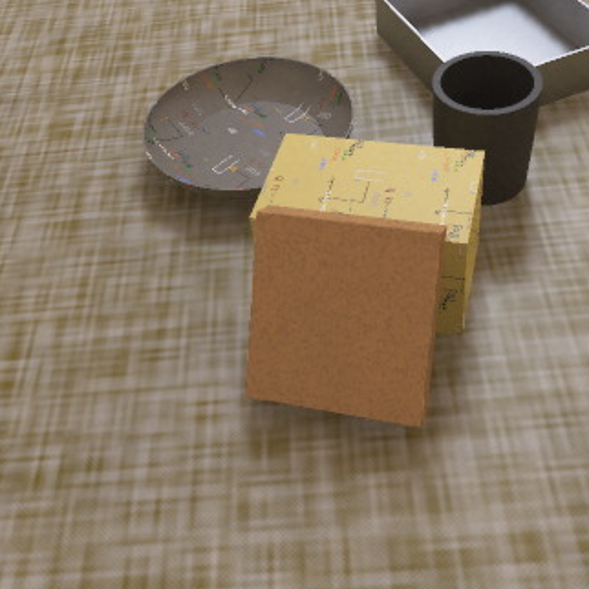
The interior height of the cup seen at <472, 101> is 6.2 cm.
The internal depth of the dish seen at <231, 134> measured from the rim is 2.2 cm.
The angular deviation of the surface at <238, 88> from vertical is 51 degrees.
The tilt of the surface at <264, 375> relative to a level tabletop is 55 degrees.
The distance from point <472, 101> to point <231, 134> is 16.2 cm.
